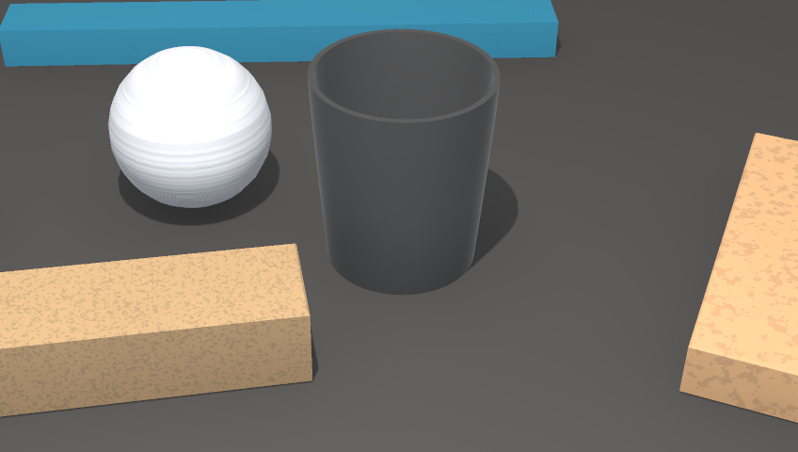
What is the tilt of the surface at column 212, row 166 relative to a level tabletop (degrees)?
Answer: around 90°
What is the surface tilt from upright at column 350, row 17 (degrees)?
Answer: around 90°
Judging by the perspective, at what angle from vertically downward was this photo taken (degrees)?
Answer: around 54°
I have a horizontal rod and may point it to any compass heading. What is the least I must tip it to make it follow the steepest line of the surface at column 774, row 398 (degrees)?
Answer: around 90°
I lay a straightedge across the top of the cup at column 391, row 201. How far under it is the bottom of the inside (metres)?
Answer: around 0.08 metres
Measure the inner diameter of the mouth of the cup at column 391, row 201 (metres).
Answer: around 0.07 metres
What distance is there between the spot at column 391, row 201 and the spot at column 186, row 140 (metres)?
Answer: around 0.09 metres
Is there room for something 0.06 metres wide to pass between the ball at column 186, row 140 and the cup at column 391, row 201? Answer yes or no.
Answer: no
